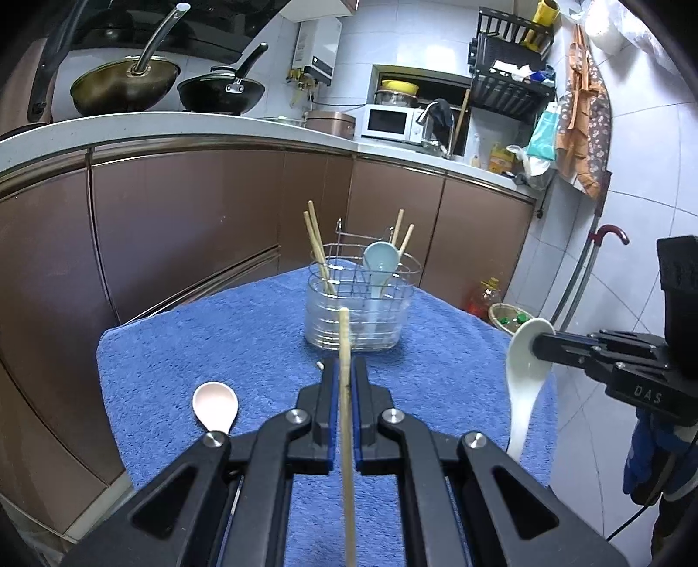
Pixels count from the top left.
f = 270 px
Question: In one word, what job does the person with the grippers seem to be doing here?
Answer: Sorting

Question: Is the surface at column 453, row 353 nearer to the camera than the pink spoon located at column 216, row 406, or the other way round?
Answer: pink spoon located at column 216, row 406

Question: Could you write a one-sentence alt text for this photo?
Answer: Two grippers hold utensils over a blue cloth with a wire holder on it, in a kitchen with brown cabinets and white wall tiles.

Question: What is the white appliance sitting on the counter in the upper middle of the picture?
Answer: It looks like a microwave oven.

